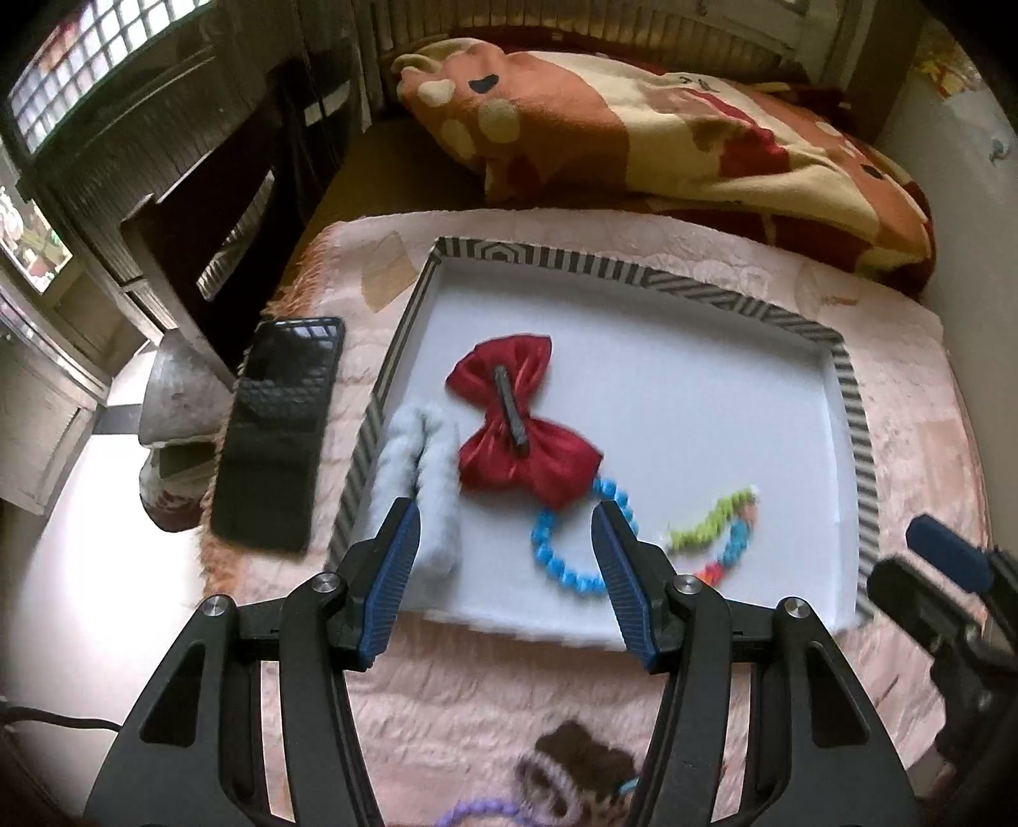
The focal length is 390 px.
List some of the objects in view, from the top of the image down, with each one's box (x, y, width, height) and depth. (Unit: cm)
- dark wooden chair: [121, 93, 196, 292], 26.3 cm
- white shallow box: [337, 239, 540, 409], 23.5 cm
- black smartphone: [211, 317, 134, 236], 20.0 cm
- red bow hair clip: [446, 335, 157, 175], 20.1 cm
- blue bead bracelet: [531, 476, 108, 120], 18.9 cm
- colorful bead bracelet: [664, 488, 94, 99], 20.1 cm

